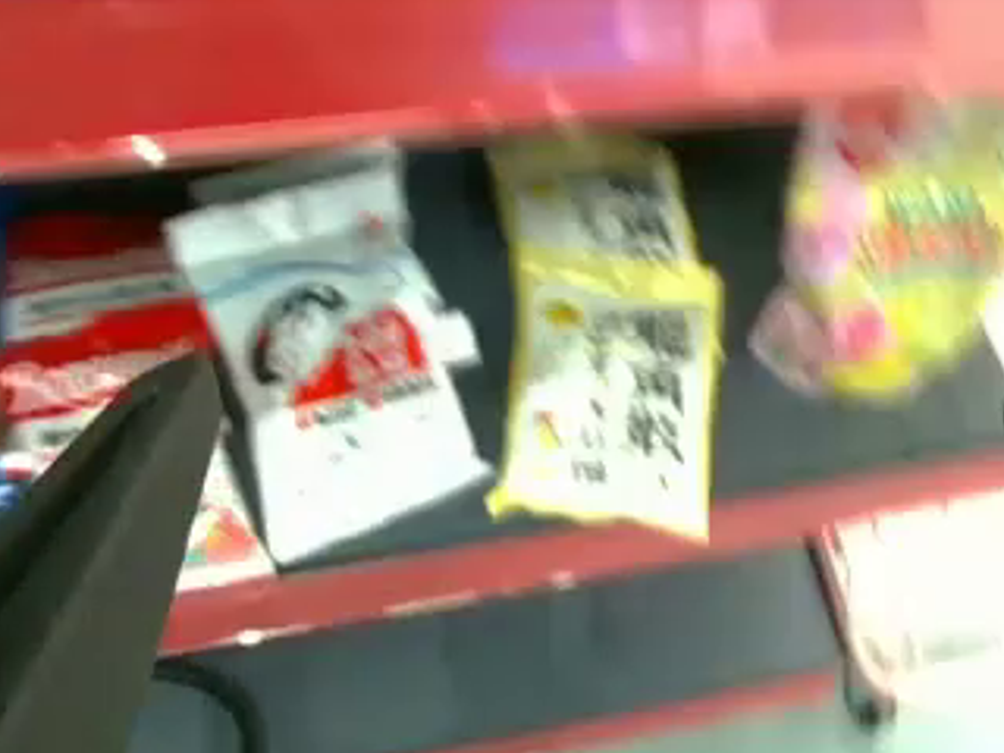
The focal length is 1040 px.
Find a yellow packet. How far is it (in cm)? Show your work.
Location: (619, 315)
Edges: (512, 378), (714, 403)
Size in the image = sqrt((714 - 512)^2 + (403 - 378)^2) = 204 px
Actual size ≈ 12.8 cm
Distance = focal length * actual size / size in the image = 1040 * 12.8 / 204 = 65.3 cm
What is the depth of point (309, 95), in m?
0.252
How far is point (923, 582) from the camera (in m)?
1.106
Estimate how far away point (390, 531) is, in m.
0.611
